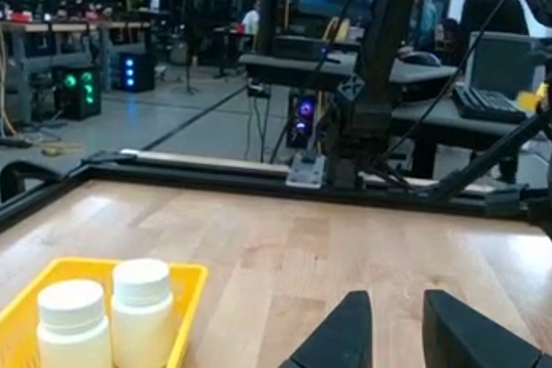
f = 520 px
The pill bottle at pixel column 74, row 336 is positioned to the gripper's left.
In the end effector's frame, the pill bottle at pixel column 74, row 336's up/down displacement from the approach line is 11.7 centimeters down.
